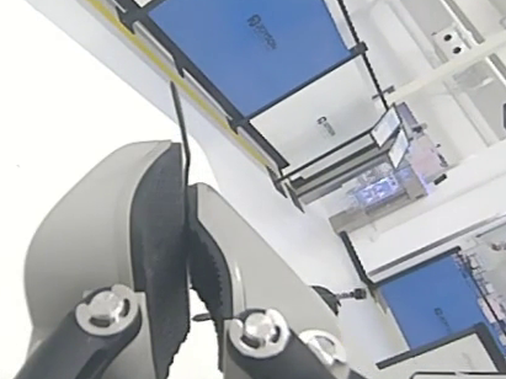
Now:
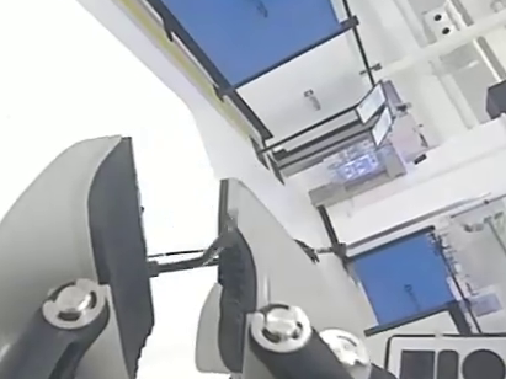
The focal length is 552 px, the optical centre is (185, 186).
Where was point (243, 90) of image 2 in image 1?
[256, 121]
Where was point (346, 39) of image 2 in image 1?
[356, 65]
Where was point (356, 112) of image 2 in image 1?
[371, 136]
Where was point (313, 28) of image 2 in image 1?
[322, 57]
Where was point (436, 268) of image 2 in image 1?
[466, 290]
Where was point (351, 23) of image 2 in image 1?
[360, 49]
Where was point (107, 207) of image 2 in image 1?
moved
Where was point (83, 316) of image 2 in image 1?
moved
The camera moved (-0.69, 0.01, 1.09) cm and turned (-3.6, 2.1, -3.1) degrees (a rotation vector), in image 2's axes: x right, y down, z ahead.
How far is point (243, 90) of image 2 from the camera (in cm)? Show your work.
Match in image 1: (256, 121)
Lens distortion: small
Without the rotation = (256, 121) rotated by (3.6, -2.1, 3.1) degrees = (240, 89)
Parallax in x = 240 - 243 = -3 px, too small to triangulate
Estimated depth ~ 353.5 cm
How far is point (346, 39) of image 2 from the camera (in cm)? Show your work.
Match in image 1: (356, 65)
Lens distortion: small
Without the rotation = (356, 65) rotated by (3.6, -2.1, 3.1) degrees = (344, 39)
Parallax in x = 344 - 346 = -2 px, too small to triangulate
Estimated depth ~ 324.6 cm
